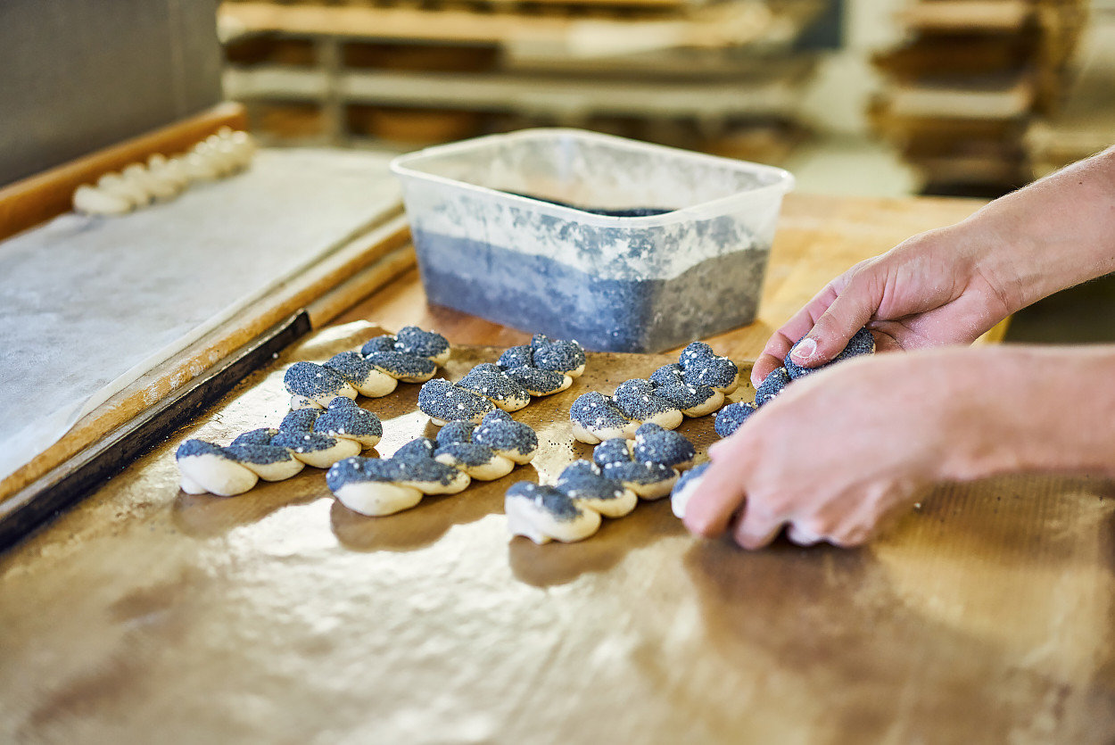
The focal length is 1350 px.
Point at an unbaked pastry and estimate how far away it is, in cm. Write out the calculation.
Pixel: (656, 397)
Edges: (574, 428), (737, 368)
Span in the image = √((737 − 574)² + (428 − 368)²) = 174 px
Actual span ≈ 10.1 cm
Distance from the camera = focal length × actual span ÷ span in the image = 1350 × 10.1 ÷ 174 = 78.4 cm
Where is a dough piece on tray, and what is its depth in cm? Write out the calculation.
Pixel: (435, 465)
Edges: (334, 494), (533, 434)
Span in the image = √((533 − 334)² + (494 − 434)²) = 208 px
Actual span ≈ 11.1 cm
Distance from the camera = focal length × actual span ÷ span in the image = 1350 × 11.1 ÷ 208 = 72.0 cm
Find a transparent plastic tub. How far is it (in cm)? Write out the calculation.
Pixel: (585, 250)
Edges: (408, 213), (766, 253)
Span in the image = √((766 − 408)² + (253 − 213)²) = 360 px
Actual span ≈ 23.7 cm
Distance from the camera = focal length × actual span ÷ span in the image = 1350 × 23.7 ÷ 360 = 88.9 cm
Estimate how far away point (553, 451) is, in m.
0.77
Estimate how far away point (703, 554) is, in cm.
67.1
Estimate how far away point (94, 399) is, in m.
0.77
